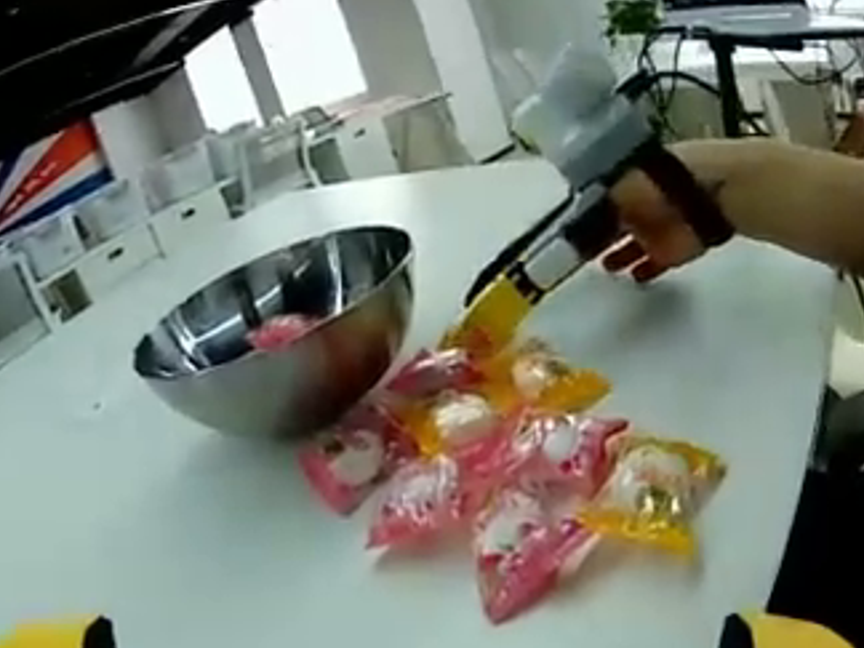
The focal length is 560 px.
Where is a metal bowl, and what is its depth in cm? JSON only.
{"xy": [342, 278], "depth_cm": 41.8}
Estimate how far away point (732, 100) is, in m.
0.84
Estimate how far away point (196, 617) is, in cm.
24.5
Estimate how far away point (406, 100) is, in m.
3.65
